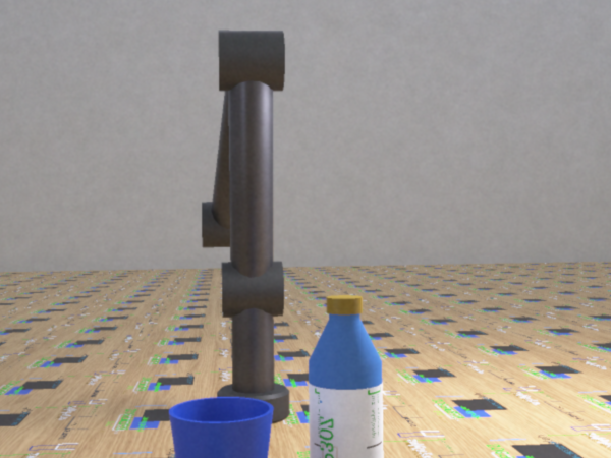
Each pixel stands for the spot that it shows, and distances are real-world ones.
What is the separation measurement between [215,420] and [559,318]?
1.40m

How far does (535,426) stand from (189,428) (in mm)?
482

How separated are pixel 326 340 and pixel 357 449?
89mm

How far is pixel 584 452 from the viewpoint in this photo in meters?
0.76

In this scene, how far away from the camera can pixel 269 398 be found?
0.86 metres

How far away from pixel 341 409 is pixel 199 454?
121 millimetres

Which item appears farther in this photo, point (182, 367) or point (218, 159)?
point (182, 367)

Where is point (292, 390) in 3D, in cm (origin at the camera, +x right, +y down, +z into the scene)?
(-1.8, 23.0, 104.1)

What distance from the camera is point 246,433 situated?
52.8 cm

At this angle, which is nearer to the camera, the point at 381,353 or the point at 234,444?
the point at 234,444

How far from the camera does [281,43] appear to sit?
81.4 centimetres

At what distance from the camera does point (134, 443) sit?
2.591ft

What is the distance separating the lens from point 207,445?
0.52m

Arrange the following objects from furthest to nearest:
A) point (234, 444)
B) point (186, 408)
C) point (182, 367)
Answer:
point (182, 367), point (186, 408), point (234, 444)

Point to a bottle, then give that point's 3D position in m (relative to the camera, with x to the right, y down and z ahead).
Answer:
(345, 400), at (0.032, 0.136, 0.581)

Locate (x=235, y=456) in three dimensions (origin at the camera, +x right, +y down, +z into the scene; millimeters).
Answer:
(-50, 164, 526)

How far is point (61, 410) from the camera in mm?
931

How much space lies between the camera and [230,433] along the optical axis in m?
0.52
